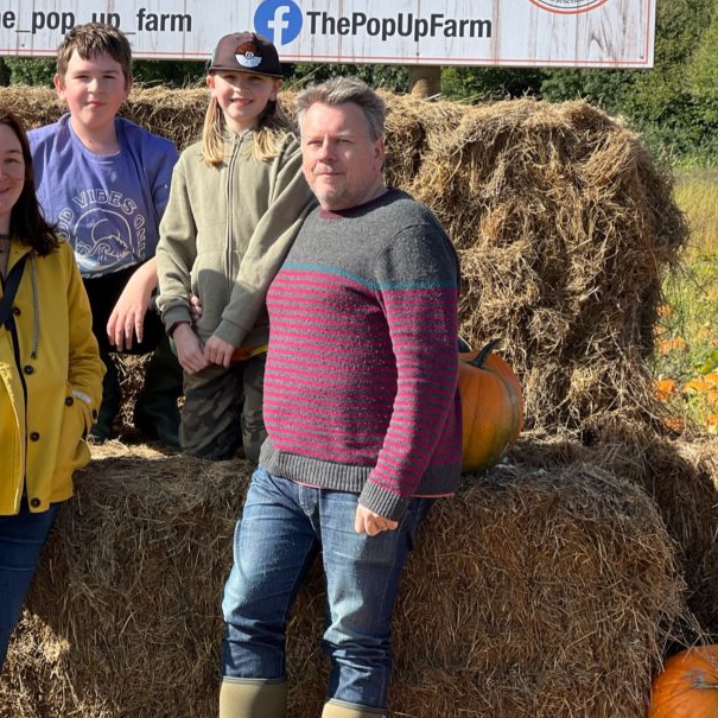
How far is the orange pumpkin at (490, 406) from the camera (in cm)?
345.9
